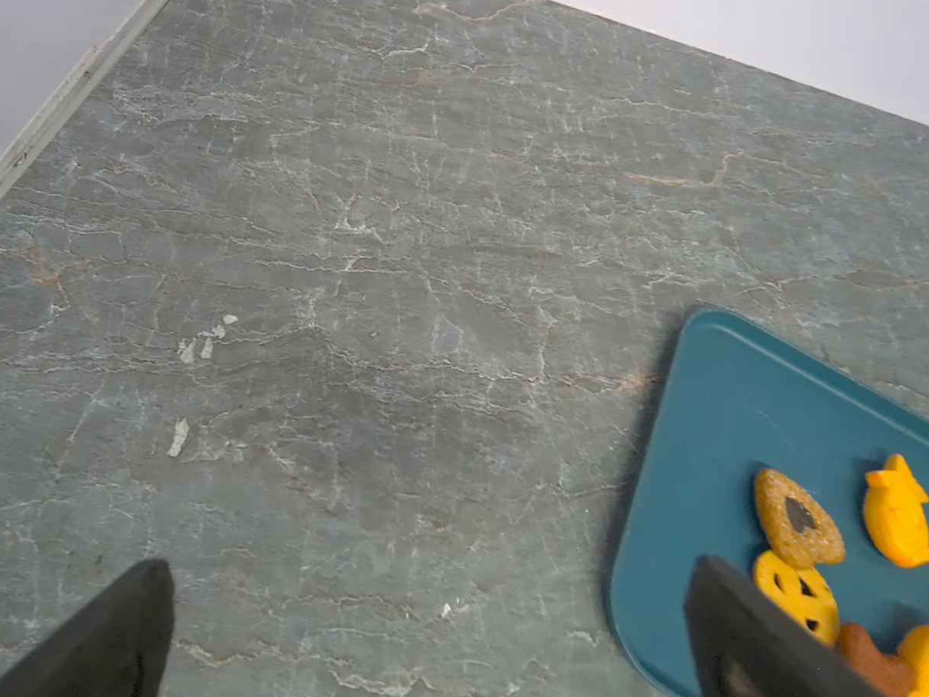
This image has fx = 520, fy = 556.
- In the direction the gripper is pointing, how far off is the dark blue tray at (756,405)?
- Looks like 0.201 m.
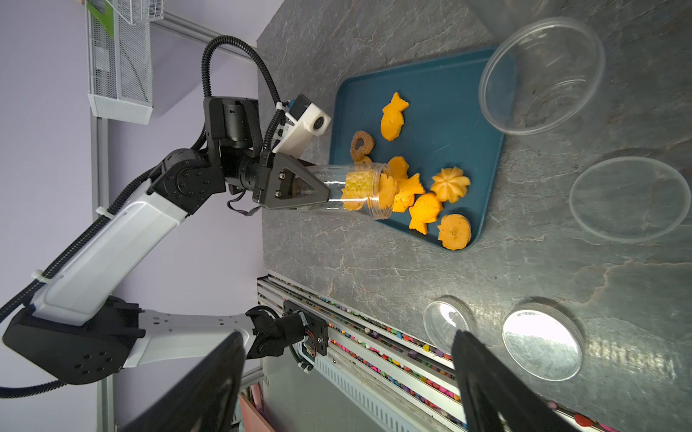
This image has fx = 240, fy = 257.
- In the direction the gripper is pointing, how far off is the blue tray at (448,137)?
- Looks like 0.260 m.
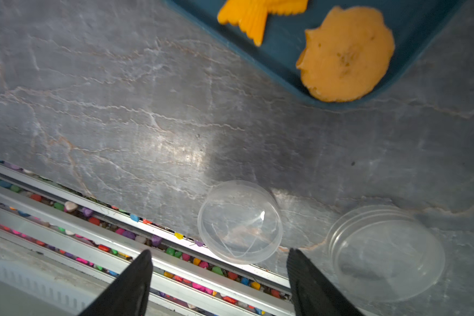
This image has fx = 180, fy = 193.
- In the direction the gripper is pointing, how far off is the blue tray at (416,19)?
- Looks like 0.052 m.
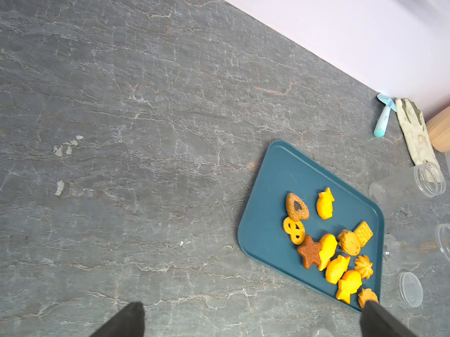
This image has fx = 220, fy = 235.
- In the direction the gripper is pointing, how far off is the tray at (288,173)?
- Looks like 0.321 m.
